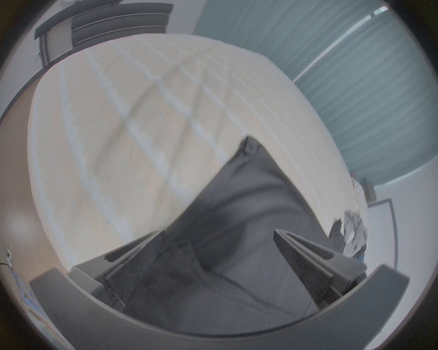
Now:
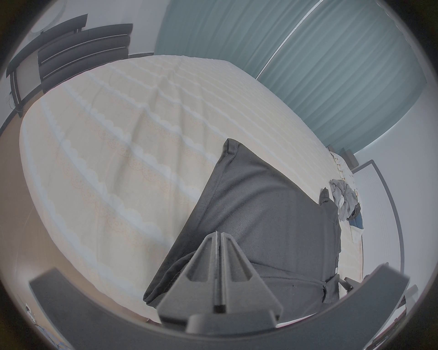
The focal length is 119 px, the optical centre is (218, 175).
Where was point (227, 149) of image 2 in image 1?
[243, 148]
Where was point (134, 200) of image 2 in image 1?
[111, 185]
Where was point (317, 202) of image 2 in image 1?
[327, 233]
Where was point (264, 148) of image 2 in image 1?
[287, 157]
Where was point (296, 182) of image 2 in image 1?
[312, 205]
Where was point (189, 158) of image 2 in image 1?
[192, 149]
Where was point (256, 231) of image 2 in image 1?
[250, 258]
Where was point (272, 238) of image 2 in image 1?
[266, 268]
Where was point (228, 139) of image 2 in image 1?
[247, 136]
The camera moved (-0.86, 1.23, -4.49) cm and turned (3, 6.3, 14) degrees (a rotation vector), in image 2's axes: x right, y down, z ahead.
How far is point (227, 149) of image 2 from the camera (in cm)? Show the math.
Match in image 1: (243, 148)
Lens distortion: small
Corrected for the turn = (243, 148) rotated by (-3, -6.3, -14) degrees = (223, 151)
Shift in x = 223 - 227 = -4 px, too small to triangulate
Depth ≈ 23.5 cm
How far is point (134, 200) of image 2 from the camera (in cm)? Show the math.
Match in image 1: (111, 185)
Lens distortion: too large to triangulate
Depth ≈ 13.0 cm
